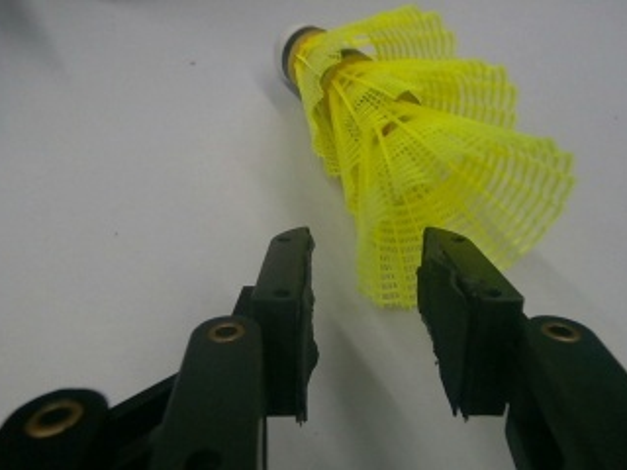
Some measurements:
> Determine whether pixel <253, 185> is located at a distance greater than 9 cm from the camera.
Yep
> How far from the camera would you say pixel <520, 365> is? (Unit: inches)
2.7 in
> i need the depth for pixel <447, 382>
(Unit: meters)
0.082 m
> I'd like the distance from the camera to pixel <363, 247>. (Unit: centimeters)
13.1 cm
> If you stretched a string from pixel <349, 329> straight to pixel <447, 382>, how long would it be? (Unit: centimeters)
5.3 cm
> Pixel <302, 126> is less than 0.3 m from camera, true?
Yep
